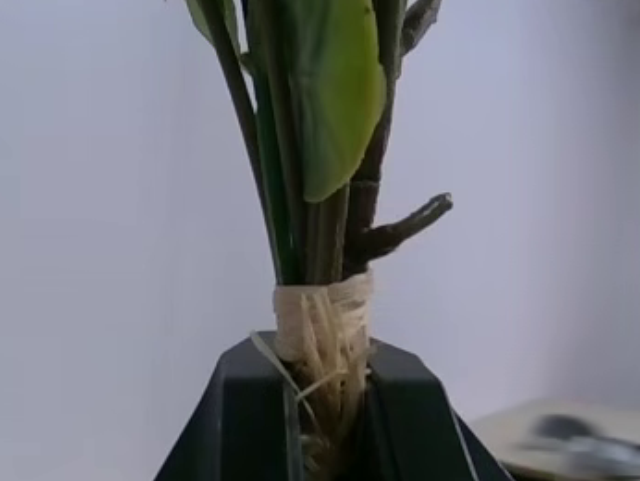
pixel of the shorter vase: Shorter vase not found.
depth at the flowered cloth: No flowered cloth in view.
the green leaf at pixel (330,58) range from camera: 3.0in.
